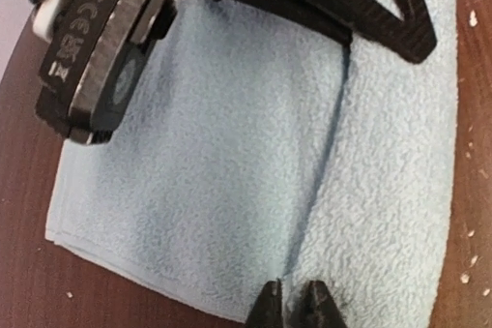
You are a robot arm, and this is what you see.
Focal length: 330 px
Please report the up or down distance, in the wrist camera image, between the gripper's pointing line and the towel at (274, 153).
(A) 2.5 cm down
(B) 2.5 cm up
B
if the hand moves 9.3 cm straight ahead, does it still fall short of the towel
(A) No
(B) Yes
A
